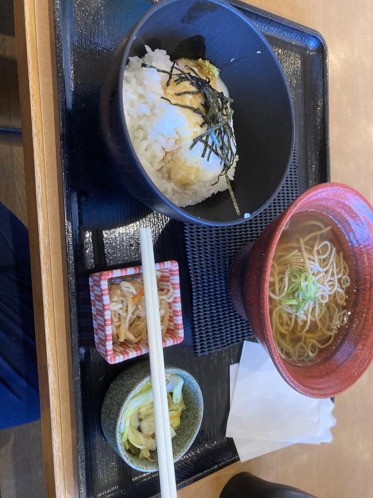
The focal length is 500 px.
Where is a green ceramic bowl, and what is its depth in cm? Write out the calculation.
Position in the image: (128, 391)
Edges: (101, 410), (201, 416)
Size in the image = sqrt((201 - 101)^2 + (416 - 410)^2) = 100 px
Physical size ≈ 8.3 cm
Distance from the camera = focal length * physical size / size in the image = 500 * 8.3 / 100 = 41.5 cm
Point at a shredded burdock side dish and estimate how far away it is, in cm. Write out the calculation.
Position in the image: (134, 309)
Edges: (114, 341), (157, 271)
Size in the image = sqrt((157 - 114)^2 + (341 - 271)^2) = 82 px
Physical size ≈ 6.8 cm
Distance from the camera = focal length * physical size / size in the image = 500 * 6.8 / 82 = 41.5 cm
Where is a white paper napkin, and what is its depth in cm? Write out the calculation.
Position in the image: (271, 409)
Edges: (230, 371), (318, 444)
Size in the image = sqrt((318 - 230)^2 + (444 - 371)^2) = 114 px
Physical size ≈ 11.3 cm
Distance from the camera = focal length * physical size / size in the image = 500 * 11.3 / 114 = 49.6 cm
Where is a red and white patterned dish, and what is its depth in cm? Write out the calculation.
Position in the image: (106, 319)
Edges: (94, 337), (179, 282)
Size in the image = sqrt((179 - 94)^2 + (337 - 282)^2) = 101 px
Physical size ≈ 8.1 cm
Distance from the camera = focal length * physical size / size in the image = 500 * 8.1 / 101 = 40.1 cm
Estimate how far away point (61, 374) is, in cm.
40.5
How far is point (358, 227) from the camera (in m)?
0.426
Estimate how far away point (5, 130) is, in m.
0.590
